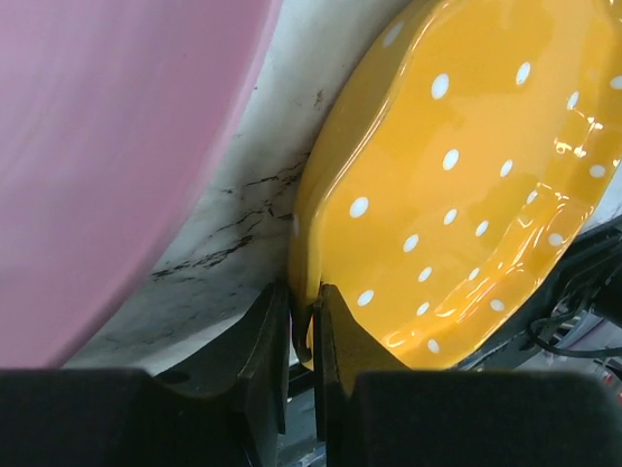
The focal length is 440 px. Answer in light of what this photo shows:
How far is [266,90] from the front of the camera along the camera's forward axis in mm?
111

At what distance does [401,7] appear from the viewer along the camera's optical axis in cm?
12.1

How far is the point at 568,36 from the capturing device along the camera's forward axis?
157mm

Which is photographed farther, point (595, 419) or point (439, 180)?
point (439, 180)

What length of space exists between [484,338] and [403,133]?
0.463ft

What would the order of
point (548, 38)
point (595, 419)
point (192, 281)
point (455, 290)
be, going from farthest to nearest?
point (455, 290) > point (548, 38) > point (192, 281) > point (595, 419)

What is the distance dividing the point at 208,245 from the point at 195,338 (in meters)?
0.036

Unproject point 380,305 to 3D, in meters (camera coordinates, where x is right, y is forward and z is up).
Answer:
(0.029, 0.182, -0.030)

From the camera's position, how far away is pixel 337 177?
10.9 cm

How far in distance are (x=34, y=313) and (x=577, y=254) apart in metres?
0.369

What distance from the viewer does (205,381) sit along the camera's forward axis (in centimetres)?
7.0

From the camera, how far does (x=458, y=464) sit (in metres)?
0.029

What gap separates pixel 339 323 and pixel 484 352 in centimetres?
26.4

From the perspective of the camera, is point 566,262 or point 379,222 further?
point 566,262

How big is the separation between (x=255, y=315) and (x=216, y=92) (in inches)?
2.41

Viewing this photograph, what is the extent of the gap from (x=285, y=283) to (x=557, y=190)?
16.3 cm

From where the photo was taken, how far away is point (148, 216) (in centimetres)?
6.9

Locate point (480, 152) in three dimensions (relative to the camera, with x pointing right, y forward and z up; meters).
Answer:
(0.065, 0.166, 0.031)

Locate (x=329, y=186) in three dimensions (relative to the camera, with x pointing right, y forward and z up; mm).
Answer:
(5, 109, 12)

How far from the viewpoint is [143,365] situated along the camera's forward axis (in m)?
0.136

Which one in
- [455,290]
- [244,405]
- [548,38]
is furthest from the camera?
[455,290]

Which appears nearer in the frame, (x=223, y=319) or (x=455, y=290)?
(x=223, y=319)

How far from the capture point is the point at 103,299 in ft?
0.229
